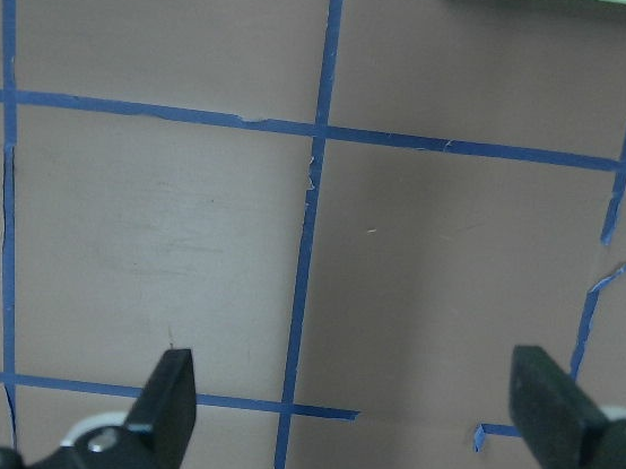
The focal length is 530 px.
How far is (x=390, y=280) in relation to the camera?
0.427m

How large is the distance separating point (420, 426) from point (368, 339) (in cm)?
9.3

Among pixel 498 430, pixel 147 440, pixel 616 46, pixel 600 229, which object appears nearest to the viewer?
pixel 147 440

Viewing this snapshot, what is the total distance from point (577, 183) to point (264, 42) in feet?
0.860

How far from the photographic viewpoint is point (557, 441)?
116mm

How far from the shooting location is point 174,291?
0.426m

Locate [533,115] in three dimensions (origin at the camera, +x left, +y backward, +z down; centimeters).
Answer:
(-16.7, -39.8, -9.0)

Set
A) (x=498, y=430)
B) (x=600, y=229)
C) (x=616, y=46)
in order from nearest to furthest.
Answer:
(x=616, y=46), (x=600, y=229), (x=498, y=430)

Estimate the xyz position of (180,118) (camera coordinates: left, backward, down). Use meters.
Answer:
(0.100, -0.398, -0.088)

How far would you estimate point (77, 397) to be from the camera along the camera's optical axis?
1.472 feet

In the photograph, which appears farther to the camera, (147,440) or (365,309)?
(365,309)

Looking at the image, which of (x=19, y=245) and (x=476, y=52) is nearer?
(x=476, y=52)

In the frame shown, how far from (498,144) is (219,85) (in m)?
0.215

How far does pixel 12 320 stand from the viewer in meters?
0.434

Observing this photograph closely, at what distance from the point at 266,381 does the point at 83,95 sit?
0.881 feet

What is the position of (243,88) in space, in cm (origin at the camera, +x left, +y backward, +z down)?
(5.2, -39.4, -10.9)

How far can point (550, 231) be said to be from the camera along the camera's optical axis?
418mm

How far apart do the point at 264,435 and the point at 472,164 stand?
28.6cm

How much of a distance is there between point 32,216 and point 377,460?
352 millimetres

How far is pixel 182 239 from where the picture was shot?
0.417m

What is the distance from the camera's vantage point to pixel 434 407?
452 mm

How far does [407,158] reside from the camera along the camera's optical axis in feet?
1.331
